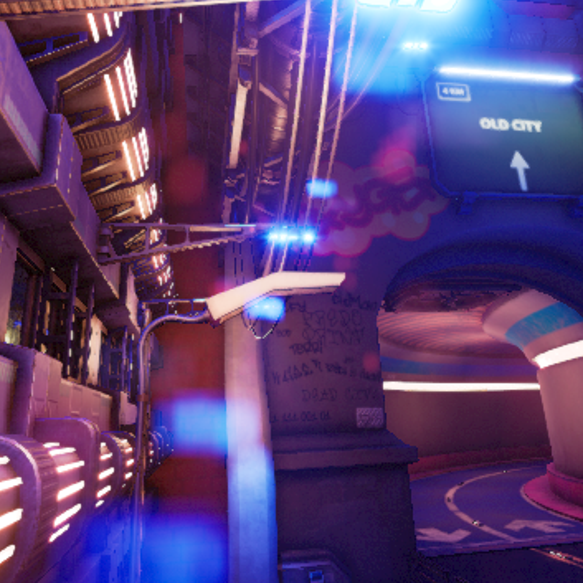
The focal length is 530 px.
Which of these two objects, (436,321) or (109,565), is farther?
(436,321)

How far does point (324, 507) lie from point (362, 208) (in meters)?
10.5

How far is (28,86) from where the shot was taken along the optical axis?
4.37 m

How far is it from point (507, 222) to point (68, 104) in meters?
18.8

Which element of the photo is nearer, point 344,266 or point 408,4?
point 408,4

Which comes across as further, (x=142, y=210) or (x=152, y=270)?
(x=152, y=270)

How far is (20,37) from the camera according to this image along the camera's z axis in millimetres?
5009

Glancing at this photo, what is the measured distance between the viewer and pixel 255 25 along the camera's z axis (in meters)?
7.85

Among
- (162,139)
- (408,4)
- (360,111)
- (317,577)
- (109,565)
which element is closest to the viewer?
(408,4)

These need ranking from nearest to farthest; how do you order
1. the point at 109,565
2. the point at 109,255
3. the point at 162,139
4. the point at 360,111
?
1. the point at 109,255
2. the point at 109,565
3. the point at 162,139
4. the point at 360,111

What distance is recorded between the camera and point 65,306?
26.0 feet

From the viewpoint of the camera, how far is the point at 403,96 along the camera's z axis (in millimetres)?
21352

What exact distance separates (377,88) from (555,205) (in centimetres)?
891

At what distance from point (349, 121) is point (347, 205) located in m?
3.45

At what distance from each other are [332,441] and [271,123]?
10851 mm

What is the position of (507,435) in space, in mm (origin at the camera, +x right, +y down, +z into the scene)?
(25057, 16211, 62779)

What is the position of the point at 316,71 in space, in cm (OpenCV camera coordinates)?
(43, -379, 871)

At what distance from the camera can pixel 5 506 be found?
273cm

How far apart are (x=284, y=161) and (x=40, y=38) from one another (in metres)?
5.67

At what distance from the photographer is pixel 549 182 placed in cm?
2112

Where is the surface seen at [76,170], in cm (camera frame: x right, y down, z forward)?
(-230, -132, 559)

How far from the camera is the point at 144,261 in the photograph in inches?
503

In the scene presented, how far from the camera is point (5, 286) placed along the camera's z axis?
17.1ft
